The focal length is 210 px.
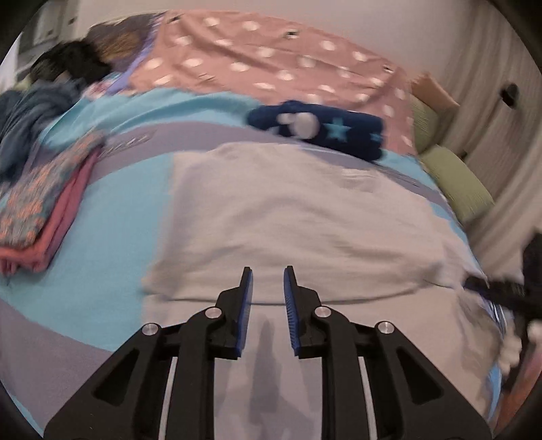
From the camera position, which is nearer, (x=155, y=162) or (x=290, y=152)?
(x=155, y=162)

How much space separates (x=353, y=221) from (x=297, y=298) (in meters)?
0.179

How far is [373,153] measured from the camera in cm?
44.0

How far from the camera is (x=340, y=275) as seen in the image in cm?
18.4

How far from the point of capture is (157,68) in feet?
1.969

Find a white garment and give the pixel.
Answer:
[288,210]

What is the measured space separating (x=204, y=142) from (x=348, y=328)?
307mm

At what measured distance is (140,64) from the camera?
0.583m

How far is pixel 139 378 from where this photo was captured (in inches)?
1.54

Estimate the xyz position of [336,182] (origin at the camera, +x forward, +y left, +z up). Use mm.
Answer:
(285, -97, 54)

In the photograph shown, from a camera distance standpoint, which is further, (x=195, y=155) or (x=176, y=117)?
(x=176, y=117)

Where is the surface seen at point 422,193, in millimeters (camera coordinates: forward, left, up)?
(412, -379, 67)

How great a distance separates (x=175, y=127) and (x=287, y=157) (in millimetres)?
222

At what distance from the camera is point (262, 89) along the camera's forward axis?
2.015ft

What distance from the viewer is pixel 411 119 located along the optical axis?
3.002 ft

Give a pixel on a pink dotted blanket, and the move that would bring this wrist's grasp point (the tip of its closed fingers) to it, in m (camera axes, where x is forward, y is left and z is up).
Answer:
(271, 64), offset (0.589, -0.011, 0.708)

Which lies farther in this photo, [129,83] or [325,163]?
[129,83]

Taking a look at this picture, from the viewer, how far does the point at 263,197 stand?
22.2 cm

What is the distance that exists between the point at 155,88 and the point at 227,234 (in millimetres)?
716
